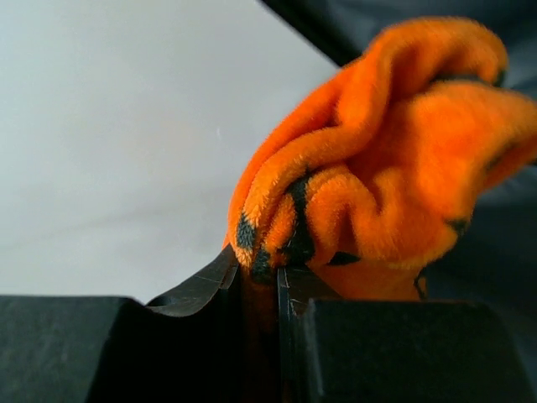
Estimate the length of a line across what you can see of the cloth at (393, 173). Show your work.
Physical span ~ 7.2 cm
Opposite edges: (305, 100), (462, 230)
Span in the image = sqrt((462 - 305)**2 + (230 - 100)**2) = 204 px
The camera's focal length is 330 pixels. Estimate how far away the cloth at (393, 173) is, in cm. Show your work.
Distance = focal length * physical span / span in the image = 330 * 7.2 / 204 = 11.6 cm
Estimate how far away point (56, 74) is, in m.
0.43
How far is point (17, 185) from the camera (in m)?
0.44
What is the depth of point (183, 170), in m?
0.54
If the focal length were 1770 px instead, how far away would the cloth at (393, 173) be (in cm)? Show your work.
Distance = focal length * physical span / span in the image = 1770 * 7.2 / 204 = 62.5 cm
